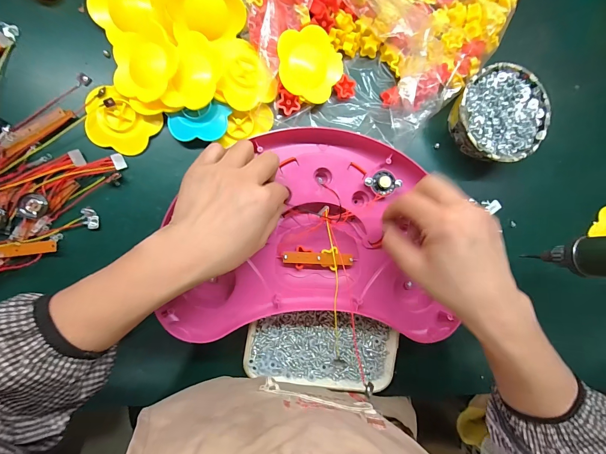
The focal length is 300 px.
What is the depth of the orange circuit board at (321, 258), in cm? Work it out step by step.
Edges: (282, 258), (353, 260)
Actual size ≈ 8.0 cm
Apparent size = sqrt((353 - 282)^2 + (260 - 258)^2) = 71 px
Depth = focal length * actual size / apparent size = 300 * 8.0 / 71 = 33.8 cm
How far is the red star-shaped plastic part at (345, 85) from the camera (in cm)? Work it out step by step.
Edges: (353, 79), (337, 98)
Actual size ≈ 3.0 cm
Apparent size = sqrt((353 - 337)^2 + (98 - 79)^2) = 25 px
Depth = focal length * actual size / apparent size = 300 * 3.0 / 25 = 36.0 cm
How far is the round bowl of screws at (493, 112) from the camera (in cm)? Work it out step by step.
Edges: (448, 115), (551, 114)
Actual size ≈ 13.2 cm
Apparent size = sqrt((551 - 448)^2 + (115 - 114)^2) = 103 px
Depth = focal length * actual size / apparent size = 300 * 13.2 / 103 = 38.4 cm
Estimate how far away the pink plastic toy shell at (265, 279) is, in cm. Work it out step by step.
Edges: (156, 316), (456, 318)
Actual size ≈ 33.6 cm
Apparent size = sqrt((456 - 156)^2 + (318 - 316)^2) = 300 px
Depth = focal length * actual size / apparent size = 300 * 33.6 / 300 = 33.6 cm
